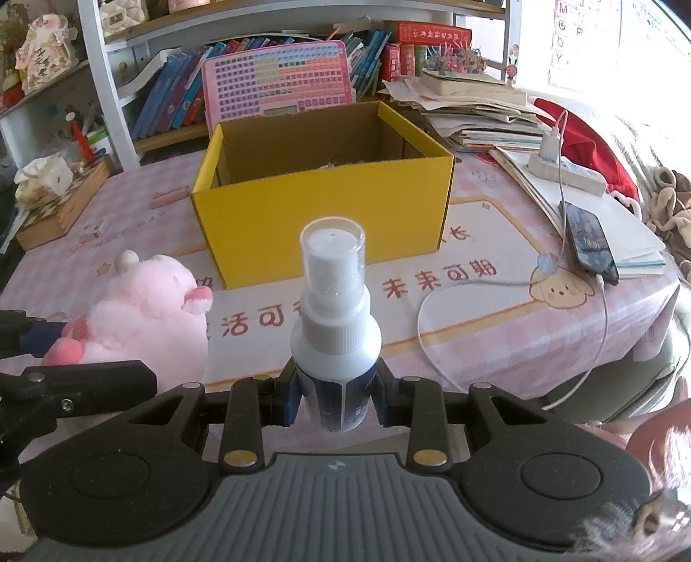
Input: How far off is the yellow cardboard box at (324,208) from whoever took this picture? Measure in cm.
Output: ~28.1 cm.
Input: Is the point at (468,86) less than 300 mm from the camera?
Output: No.
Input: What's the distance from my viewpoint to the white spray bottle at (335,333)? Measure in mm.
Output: ~88 mm.
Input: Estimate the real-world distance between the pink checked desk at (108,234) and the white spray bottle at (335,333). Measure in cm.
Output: ~51.3 cm.
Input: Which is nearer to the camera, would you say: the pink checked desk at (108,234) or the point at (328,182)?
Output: The point at (328,182).
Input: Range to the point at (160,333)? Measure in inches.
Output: ~4.7 in.
